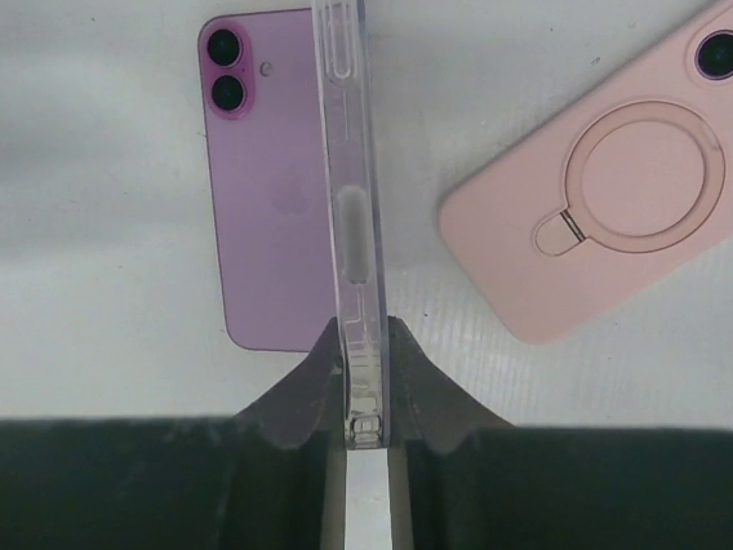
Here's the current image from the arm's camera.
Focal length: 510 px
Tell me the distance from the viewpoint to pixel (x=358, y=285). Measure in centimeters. Approximately 10.7 cm
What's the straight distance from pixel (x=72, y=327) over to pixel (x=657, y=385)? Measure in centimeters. Approximately 28.3 cm
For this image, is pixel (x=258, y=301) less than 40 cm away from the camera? Yes
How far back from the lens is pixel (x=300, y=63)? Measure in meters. Approximately 0.203 m
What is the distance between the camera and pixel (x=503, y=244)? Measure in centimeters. Approximately 20.3 cm
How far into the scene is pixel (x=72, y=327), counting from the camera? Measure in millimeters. Approximately 261 mm
